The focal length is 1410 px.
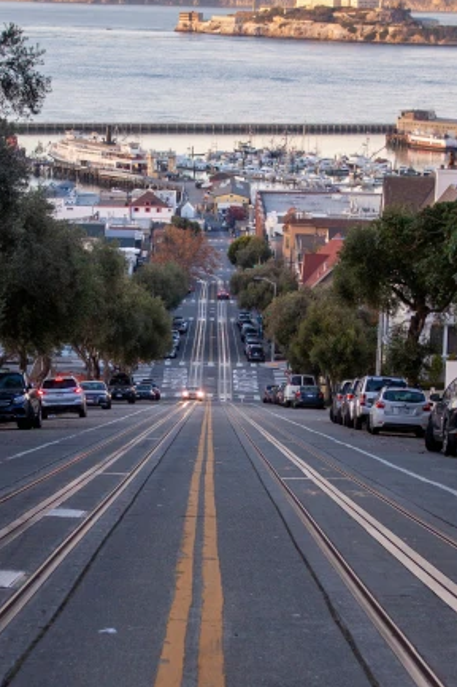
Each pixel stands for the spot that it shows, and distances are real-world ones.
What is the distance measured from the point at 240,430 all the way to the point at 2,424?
310 inches

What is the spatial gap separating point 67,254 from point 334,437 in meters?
15.2

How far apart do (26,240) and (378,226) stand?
57.5 feet

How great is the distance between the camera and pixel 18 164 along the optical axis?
99.4 ft

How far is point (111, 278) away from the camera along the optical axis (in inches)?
2888

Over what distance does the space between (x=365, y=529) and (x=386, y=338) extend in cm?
5861

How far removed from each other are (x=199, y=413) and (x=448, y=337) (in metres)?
16.4

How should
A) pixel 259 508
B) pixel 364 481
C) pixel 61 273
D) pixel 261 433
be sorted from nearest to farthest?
1. pixel 259 508
2. pixel 364 481
3. pixel 261 433
4. pixel 61 273

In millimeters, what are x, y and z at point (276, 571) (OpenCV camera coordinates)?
(373, 1760, 10833)

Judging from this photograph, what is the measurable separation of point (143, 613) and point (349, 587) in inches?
72.3

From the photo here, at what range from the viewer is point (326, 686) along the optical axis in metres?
7.13

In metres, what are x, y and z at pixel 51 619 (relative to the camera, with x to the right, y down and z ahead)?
(-1.10, 1.71, 8.68)

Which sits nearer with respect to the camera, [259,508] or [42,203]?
[259,508]

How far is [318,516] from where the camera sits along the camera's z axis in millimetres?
14677

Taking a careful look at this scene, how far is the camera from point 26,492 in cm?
1651

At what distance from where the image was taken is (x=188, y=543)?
12.3 m

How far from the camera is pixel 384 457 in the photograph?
26.6 m

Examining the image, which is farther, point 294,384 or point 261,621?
point 294,384

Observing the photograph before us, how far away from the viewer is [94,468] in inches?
814

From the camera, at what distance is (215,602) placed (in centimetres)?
941

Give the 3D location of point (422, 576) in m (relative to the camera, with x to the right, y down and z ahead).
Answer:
(1.48, 1.78, 10.72)

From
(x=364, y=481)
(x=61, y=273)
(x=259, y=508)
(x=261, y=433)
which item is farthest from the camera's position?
(x=61, y=273)
